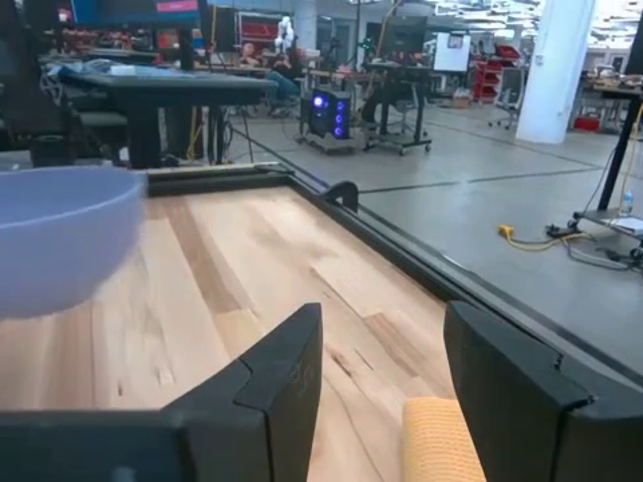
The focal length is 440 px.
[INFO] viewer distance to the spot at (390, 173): 4.18m.
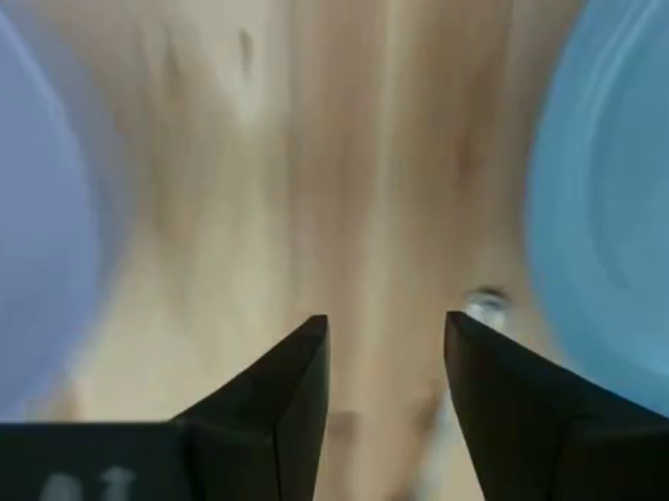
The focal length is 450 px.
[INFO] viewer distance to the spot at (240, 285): 0.19m.
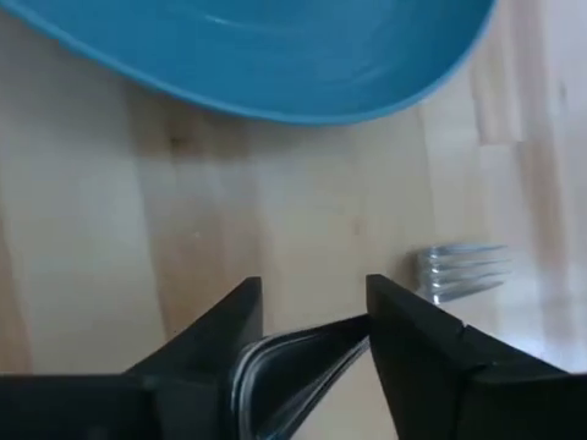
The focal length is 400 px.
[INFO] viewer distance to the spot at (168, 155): 0.12m.
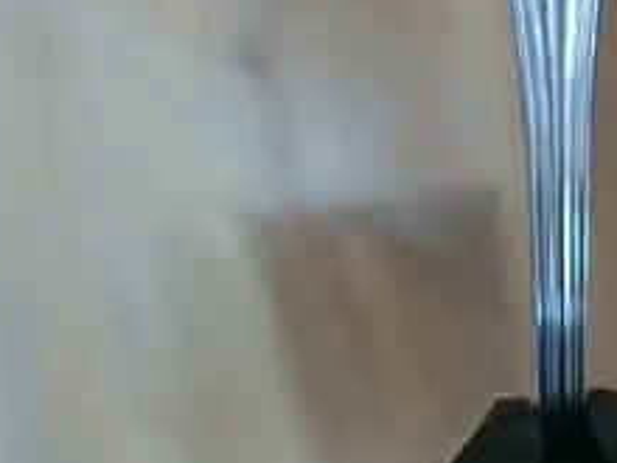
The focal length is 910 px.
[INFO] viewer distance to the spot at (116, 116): 0.15m.
